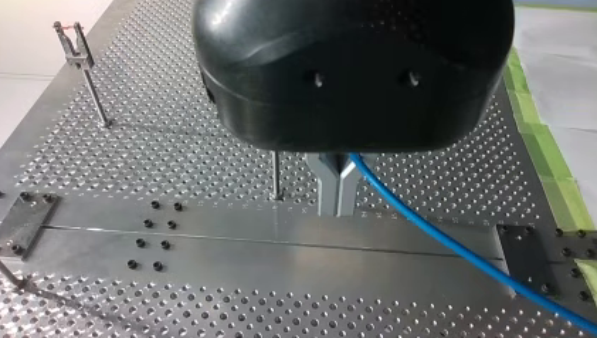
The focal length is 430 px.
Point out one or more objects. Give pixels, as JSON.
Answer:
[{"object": "blue cable", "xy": [454, 244]}]

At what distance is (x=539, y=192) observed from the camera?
60.7 centimetres

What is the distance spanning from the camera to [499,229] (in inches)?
21.81

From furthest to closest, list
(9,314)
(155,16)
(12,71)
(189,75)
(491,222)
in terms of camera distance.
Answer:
(12,71)
(155,16)
(189,75)
(491,222)
(9,314)

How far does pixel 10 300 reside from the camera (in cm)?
47.8

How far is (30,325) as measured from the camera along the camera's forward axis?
45.9cm

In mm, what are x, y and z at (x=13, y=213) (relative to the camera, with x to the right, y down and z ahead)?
(-364, 57, 554)

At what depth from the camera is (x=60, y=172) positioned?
61.1 centimetres

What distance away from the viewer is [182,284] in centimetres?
49.6

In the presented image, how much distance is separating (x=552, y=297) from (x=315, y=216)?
0.959 feet

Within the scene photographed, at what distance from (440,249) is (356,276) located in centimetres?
11.6

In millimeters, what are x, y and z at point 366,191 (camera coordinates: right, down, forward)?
(95, 31, 601)

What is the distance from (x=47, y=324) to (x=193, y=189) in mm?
229

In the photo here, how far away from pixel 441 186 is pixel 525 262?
0.473 ft

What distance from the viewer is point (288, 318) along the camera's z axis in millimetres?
470

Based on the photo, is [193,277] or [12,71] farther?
[12,71]

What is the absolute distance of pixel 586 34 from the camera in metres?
0.922

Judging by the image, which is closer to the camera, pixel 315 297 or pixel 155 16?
pixel 315 297
